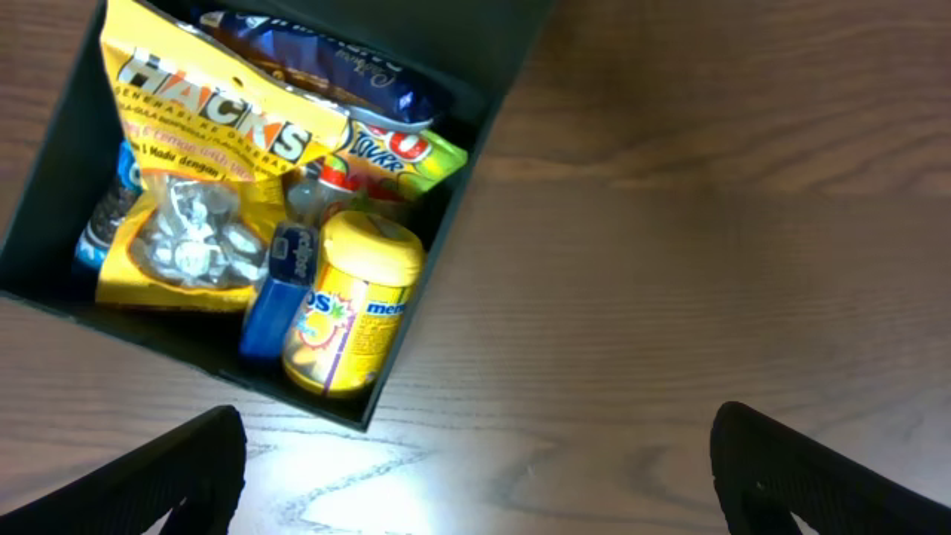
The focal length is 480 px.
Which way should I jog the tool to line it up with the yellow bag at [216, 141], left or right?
Left.
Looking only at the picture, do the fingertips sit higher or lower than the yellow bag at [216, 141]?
Lower.
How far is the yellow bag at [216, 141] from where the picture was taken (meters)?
Approximately 0.24m.
